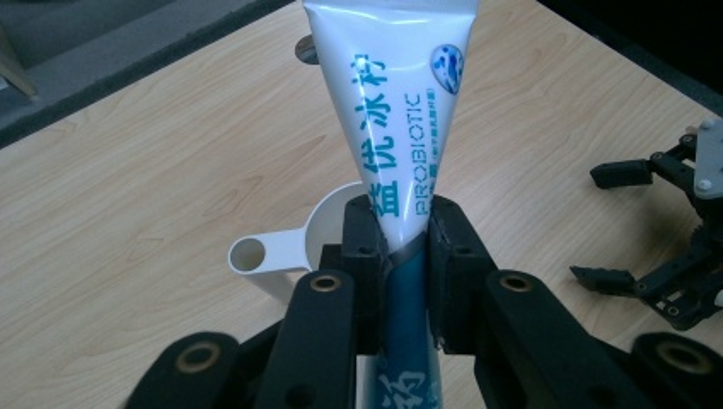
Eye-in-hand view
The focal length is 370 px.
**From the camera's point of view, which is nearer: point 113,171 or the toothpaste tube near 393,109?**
toothpaste tube near 393,109

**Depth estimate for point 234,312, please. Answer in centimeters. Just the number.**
28.6

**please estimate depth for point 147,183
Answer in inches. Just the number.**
13.4

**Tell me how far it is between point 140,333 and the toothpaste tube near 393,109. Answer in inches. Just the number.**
11.5

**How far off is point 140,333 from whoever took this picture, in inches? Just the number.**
11.1

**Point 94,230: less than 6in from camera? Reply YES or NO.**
NO

